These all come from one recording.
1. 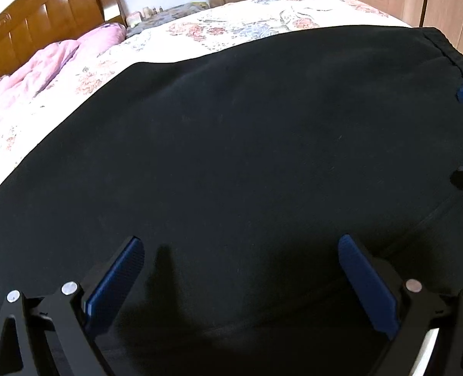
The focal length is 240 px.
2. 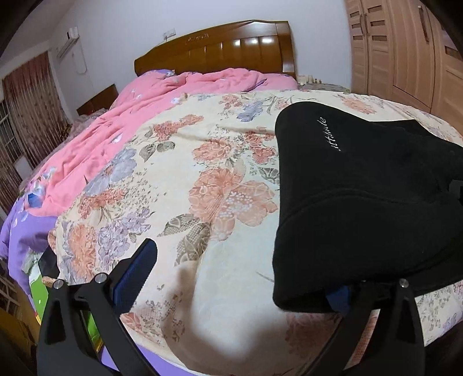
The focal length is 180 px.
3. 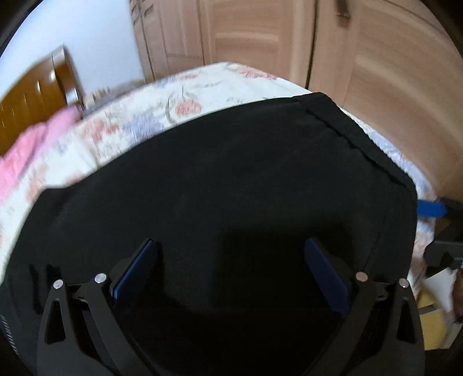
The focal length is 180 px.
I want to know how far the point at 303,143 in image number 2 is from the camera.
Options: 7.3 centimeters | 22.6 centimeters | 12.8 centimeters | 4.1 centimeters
12.8 centimeters
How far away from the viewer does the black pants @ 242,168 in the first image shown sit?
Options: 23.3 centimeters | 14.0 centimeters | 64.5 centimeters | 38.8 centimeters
14.0 centimeters
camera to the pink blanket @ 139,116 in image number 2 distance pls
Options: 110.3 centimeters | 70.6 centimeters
70.6 centimeters
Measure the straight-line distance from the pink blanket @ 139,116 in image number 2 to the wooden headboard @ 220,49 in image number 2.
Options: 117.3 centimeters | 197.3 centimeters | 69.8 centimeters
117.3 centimeters
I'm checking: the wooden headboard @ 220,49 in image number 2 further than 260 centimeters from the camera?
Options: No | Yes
No
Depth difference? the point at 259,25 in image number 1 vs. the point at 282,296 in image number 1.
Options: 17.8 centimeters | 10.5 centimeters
17.8 centimeters
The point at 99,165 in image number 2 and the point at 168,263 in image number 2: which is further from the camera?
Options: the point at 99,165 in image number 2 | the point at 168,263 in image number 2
the point at 99,165 in image number 2
